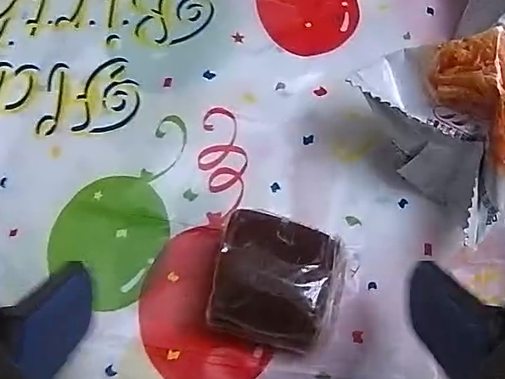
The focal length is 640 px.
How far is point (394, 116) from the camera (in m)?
0.181
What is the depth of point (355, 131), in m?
0.209
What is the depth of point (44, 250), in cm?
18.0
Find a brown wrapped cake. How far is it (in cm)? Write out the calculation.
Location: (273, 280)
Endpoints: (259, 343), (292, 221)
Size in the image = √((292 − 259)² + (343 − 221)²) = 126 px
Real size ≈ 3.4 cm
Depth = focal length × real size ÷ size in the image = 640 × 3.4 ÷ 126 = 17.3 cm
